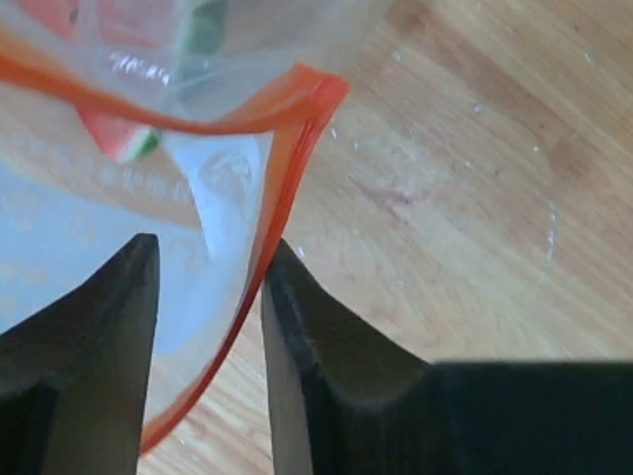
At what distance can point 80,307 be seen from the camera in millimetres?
98

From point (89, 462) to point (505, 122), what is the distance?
9.21 inches

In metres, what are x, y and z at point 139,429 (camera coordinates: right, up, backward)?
(-0.031, -0.033, -0.114)

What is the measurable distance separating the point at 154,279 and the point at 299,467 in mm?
79

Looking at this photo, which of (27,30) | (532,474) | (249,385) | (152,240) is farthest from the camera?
(249,385)

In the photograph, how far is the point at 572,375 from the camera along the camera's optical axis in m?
0.036

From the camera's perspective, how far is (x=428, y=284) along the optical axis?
0.295m

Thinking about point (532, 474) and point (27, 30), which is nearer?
point (532, 474)

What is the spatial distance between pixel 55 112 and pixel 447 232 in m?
0.178

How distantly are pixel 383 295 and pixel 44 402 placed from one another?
0.797ft

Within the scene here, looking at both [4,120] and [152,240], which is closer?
[152,240]

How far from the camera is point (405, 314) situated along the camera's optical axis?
0.984 ft

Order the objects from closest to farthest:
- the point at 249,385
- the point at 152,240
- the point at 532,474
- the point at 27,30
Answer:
the point at 532,474 → the point at 152,240 → the point at 27,30 → the point at 249,385

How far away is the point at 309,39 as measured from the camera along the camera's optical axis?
25.9 centimetres

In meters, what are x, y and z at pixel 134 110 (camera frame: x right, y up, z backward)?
(-0.077, 0.054, -0.265)

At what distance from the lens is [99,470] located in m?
0.082

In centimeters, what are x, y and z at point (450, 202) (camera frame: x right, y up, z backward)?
(5.6, 1.5, -28.4)

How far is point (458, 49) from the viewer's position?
26.3cm

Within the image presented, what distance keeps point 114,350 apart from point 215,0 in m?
0.196

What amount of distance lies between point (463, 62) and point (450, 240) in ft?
0.249

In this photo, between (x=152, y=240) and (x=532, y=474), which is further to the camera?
(x=152, y=240)

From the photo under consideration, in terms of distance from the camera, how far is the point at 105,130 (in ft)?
0.882

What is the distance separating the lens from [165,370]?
0.305 metres
